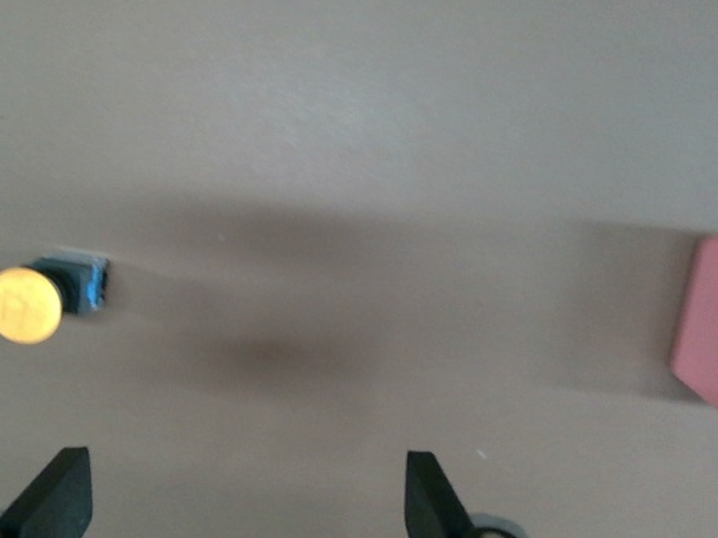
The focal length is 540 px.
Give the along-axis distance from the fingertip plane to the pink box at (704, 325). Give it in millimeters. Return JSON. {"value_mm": 167}
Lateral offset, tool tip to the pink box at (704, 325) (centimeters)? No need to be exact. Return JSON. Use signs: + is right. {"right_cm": 27}
